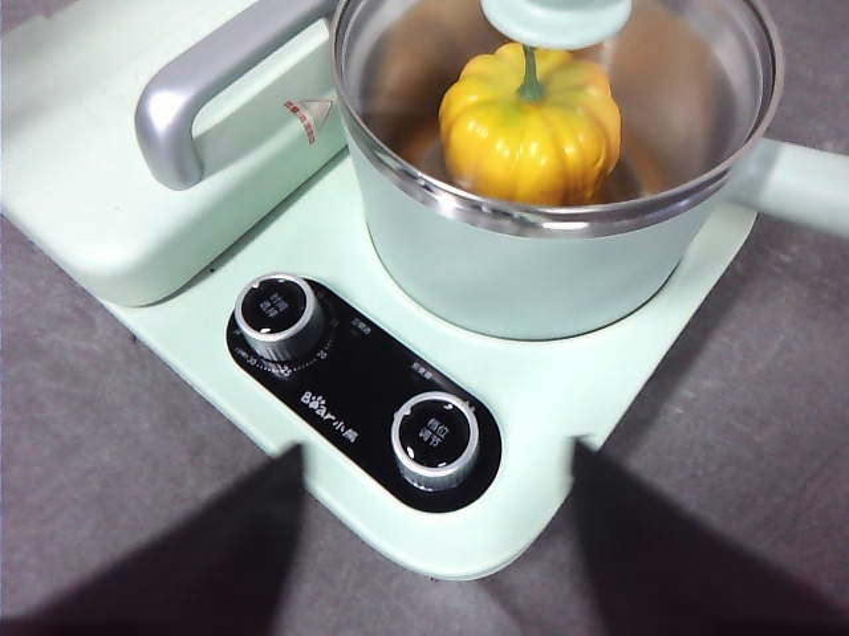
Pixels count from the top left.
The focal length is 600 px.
(1) In the camera on the hand, the pumpkin @ column 531, row 126 is how much up or down from the gripper center line, in centimetres? Answer in JSON. Use signs: + is down.
Solution: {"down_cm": -5.6}
(2) How do I reposition the tool tip sideways and up or down so it's aimed at the lid @ column 557, row 119, in centimetres? Answer in JSON. Count right and down as positive.
Solution: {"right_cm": 5.1, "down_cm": -5.8}
(3) How far do the arm's fingertips sit from the dials @ column 280, row 317, in centimetres? Answer in JSON.
Solution: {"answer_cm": 13.9}
